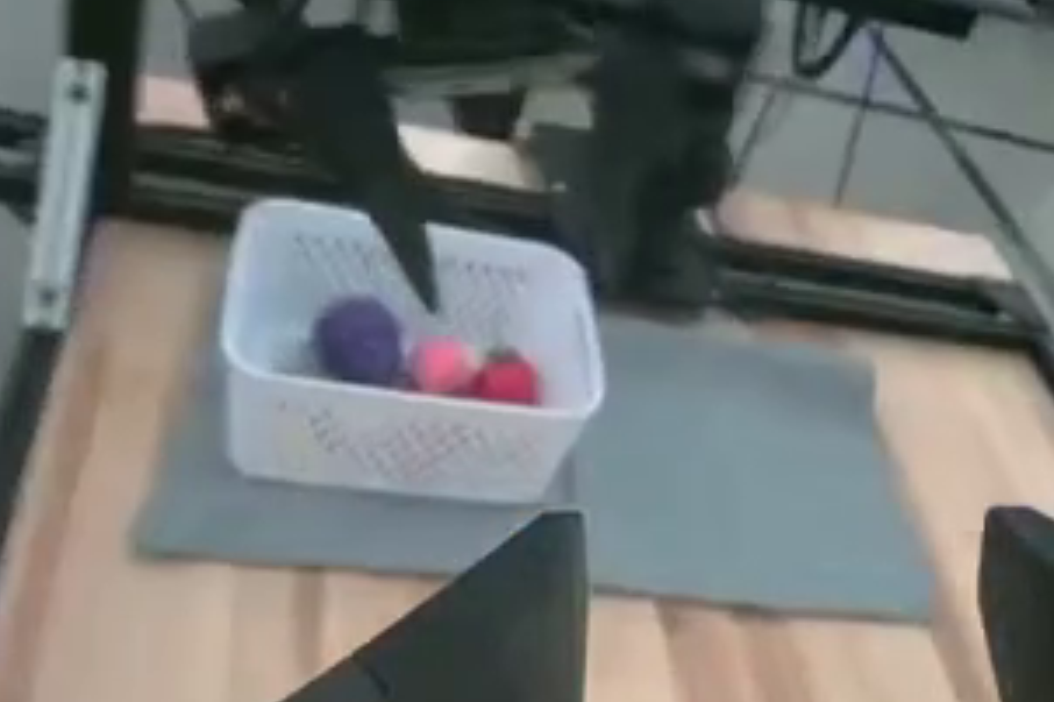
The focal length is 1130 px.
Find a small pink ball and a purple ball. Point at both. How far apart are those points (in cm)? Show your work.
Small pink ball: pixel (448, 364), depth ≈ 67.3 cm
Purple ball: pixel (354, 330), depth ≈ 63.8 cm
Difference across the image ≈ 5.0 cm
Depth difference = 67.3 - 63.8 = 3.5 cm
Distance = √(difference across the image² + depth difference²) = √(5.0² + 3.5²) = 6.1 cm
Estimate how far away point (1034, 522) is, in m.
0.10
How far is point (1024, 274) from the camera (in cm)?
309.7
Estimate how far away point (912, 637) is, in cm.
67.6
